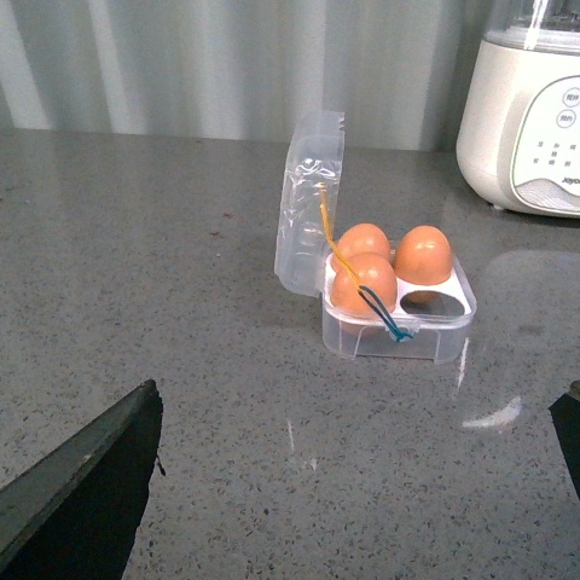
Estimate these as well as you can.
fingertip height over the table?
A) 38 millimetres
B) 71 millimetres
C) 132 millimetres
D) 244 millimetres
C)

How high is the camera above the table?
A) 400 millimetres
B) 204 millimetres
B)

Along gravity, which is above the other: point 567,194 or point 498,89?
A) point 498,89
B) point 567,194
A)

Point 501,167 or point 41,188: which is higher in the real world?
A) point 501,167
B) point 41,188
A)

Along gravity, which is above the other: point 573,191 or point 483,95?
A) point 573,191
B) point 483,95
B)

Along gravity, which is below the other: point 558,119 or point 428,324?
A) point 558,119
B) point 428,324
B)

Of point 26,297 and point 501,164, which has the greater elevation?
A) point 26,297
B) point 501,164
B)

